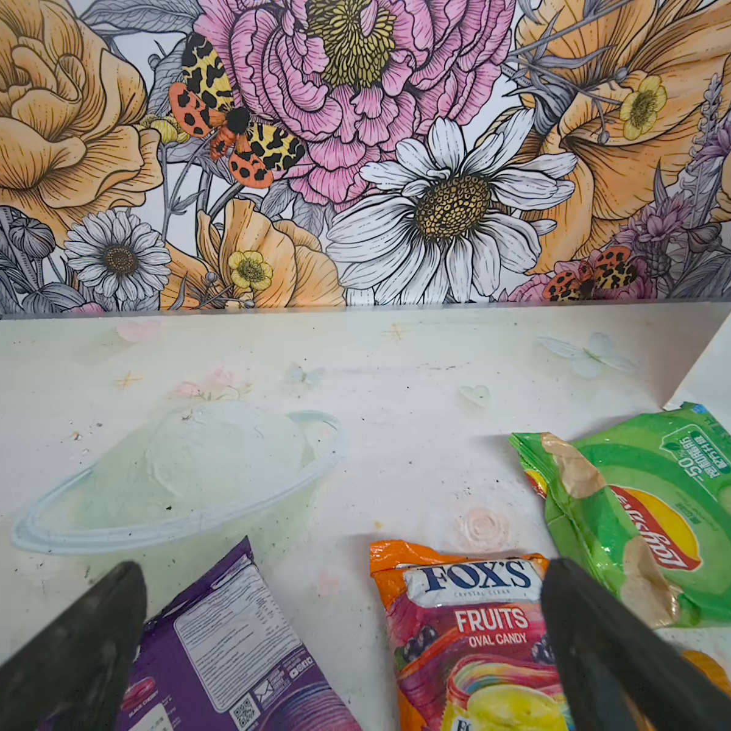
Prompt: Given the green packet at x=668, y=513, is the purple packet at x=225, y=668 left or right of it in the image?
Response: Left

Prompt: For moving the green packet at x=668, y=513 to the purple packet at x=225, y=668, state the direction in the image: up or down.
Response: Down

